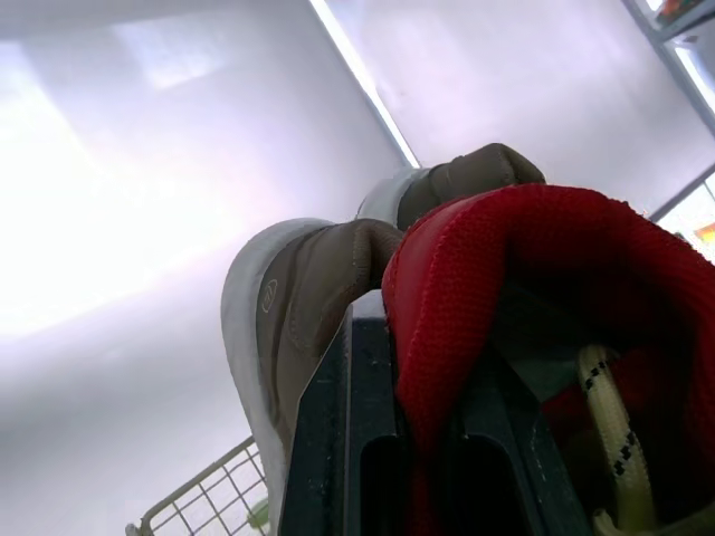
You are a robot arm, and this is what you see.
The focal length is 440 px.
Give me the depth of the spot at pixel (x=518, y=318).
8.2 centimetres

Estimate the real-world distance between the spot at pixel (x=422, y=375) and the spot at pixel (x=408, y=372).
0.2 centimetres

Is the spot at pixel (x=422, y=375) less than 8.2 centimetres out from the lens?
yes

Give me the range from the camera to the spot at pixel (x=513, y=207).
6.6 centimetres

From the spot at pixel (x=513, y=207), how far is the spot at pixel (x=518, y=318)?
2.6 centimetres

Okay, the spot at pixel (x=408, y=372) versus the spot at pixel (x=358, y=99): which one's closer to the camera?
the spot at pixel (x=408, y=372)

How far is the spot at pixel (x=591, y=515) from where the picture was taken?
6.4 centimetres

